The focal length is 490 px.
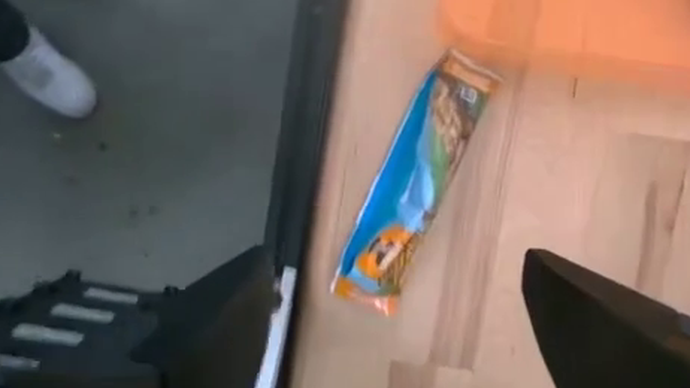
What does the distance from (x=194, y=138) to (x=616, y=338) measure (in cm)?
102.5

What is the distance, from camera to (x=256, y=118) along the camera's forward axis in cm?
101.8

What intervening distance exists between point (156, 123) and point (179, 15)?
0.745ft

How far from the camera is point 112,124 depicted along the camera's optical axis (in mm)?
1024

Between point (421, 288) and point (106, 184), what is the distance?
3.118 ft

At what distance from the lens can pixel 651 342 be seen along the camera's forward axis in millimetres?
64

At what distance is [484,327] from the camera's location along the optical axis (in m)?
0.268

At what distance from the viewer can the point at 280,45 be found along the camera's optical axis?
999 mm

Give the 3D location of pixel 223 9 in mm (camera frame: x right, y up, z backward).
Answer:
(-250, 379, -991)

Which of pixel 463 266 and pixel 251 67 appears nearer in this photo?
pixel 463 266

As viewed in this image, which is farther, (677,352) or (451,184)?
(451,184)

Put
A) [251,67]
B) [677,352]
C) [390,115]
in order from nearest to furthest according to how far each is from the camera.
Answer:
[677,352], [390,115], [251,67]

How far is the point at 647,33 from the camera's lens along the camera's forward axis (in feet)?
0.806

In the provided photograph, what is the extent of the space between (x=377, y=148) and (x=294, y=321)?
0.106 metres

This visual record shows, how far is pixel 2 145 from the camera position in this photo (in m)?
1.037

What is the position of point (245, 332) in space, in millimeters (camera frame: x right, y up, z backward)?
(-17, -24, -85)

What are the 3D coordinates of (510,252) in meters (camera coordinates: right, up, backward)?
(0.089, -0.032, -0.262)

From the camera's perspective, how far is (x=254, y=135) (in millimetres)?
1022

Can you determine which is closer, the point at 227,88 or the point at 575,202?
the point at 575,202

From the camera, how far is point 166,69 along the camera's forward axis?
1008 mm

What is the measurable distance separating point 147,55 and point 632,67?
38.14 inches

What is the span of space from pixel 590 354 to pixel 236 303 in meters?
0.058

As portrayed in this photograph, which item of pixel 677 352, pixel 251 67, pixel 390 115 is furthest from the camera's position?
pixel 251 67
